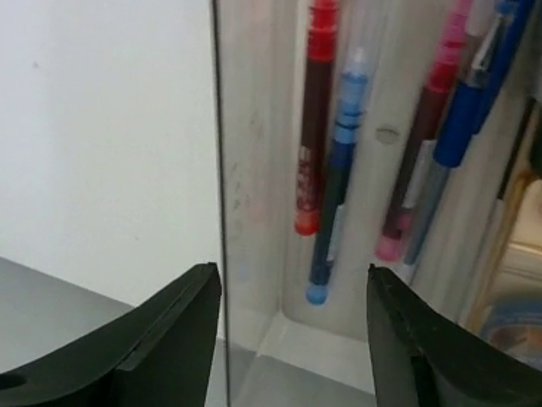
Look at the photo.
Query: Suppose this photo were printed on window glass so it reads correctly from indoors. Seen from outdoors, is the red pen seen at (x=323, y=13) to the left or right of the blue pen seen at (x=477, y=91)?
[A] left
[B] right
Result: [B] right
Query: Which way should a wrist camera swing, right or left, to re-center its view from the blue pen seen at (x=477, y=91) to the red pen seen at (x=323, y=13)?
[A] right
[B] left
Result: [B] left
